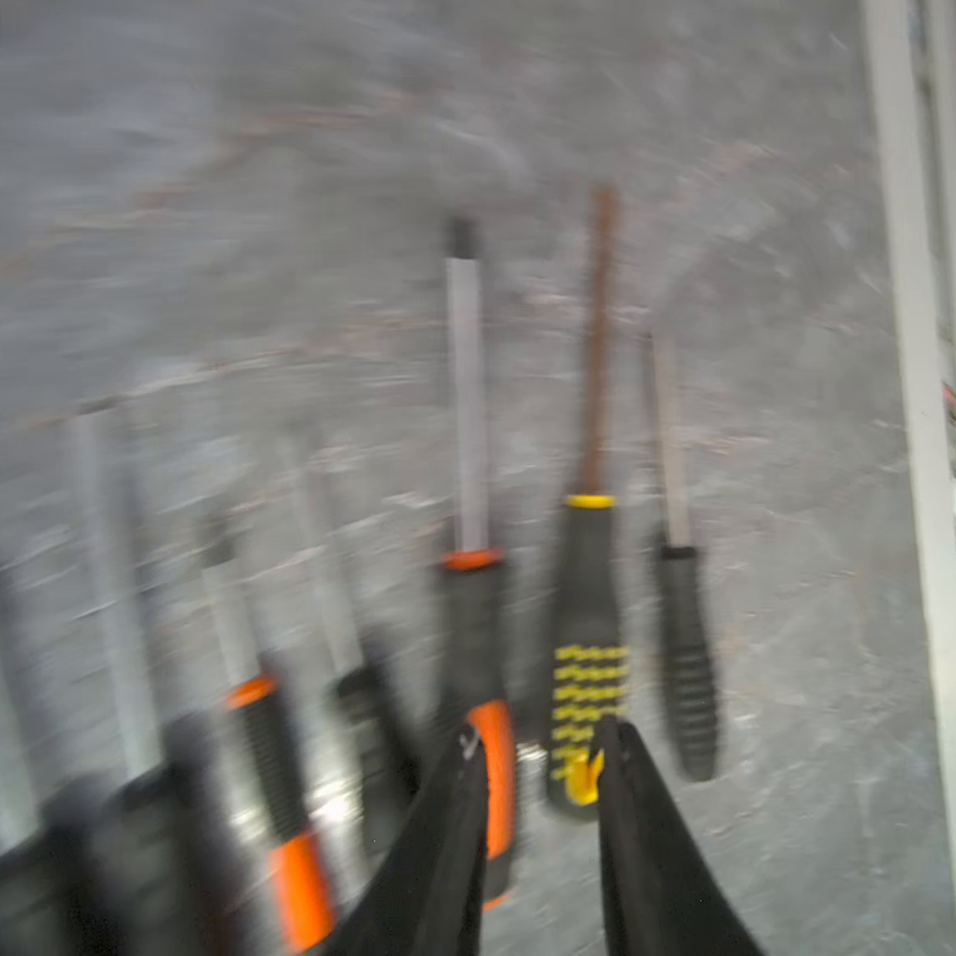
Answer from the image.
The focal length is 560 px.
Horizontal alignment with the slim flat-blade screwdriver seen at (681, 638) requires moving which way, left or right?
Answer:
right
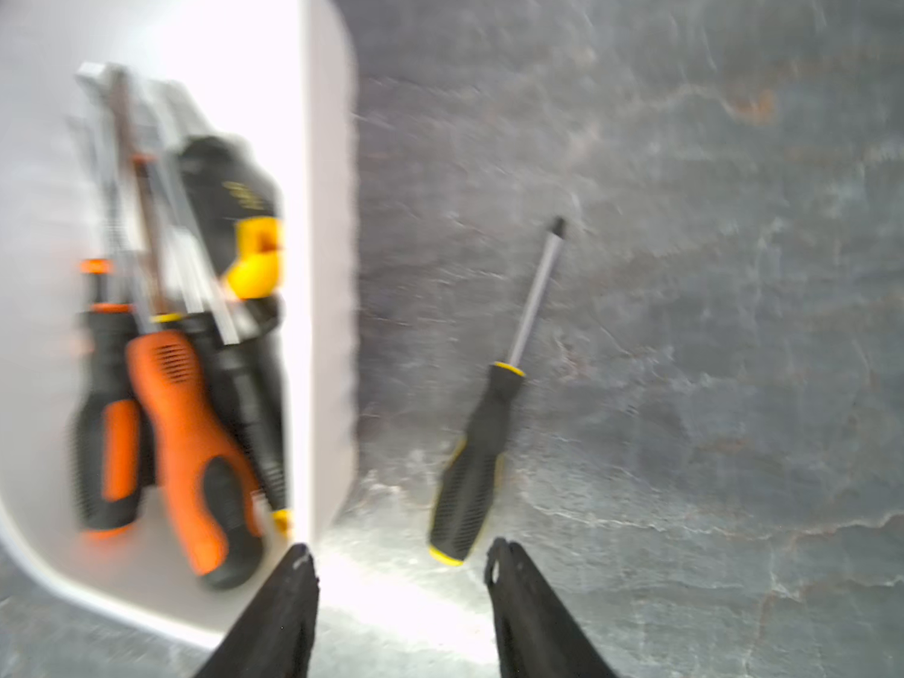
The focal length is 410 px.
Horizontal alignment with the storage box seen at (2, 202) requires moving which way, left or right?
Answer:
left
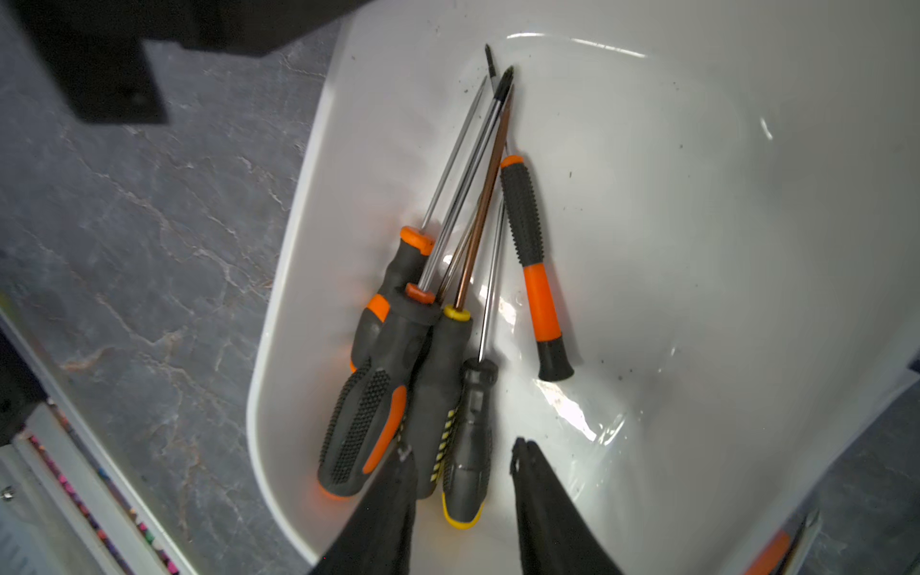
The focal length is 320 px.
Horizontal alignment with the screwdriver seen at (369, 410) requires moving which way, left or right?
Answer:
left
